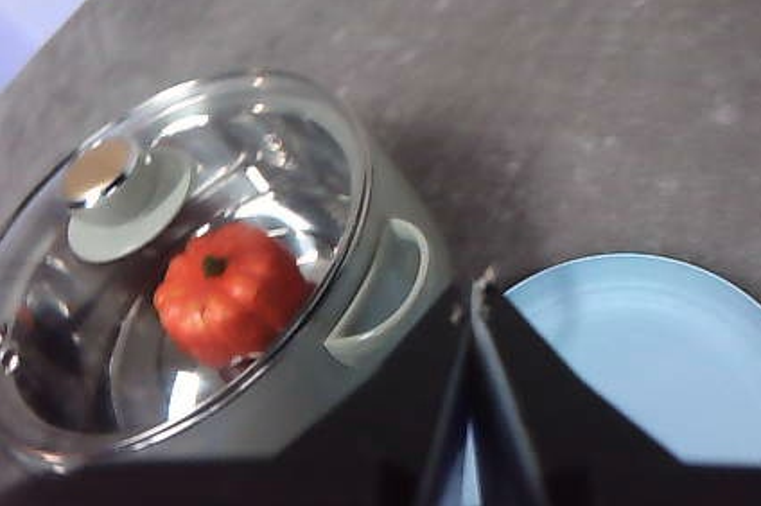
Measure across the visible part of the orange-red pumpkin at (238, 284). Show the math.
Actual size ~ 7.4 cm
Endpoints: (178, 345), (279, 244)
Size in the image = sqrt((279 - 178)**2 + (345 - 244)**2) = 143 px
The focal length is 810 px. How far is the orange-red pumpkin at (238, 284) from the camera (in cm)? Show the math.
Distance = focal length * actual size / size in the image = 810 * 7.4 / 143 = 41.9 cm
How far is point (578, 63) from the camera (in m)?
0.60
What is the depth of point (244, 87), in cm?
48.3
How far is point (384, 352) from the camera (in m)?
0.38
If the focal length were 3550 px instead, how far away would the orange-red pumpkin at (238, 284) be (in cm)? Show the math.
Distance = focal length * actual size / size in the image = 3550 * 7.4 / 143 = 183.7 cm
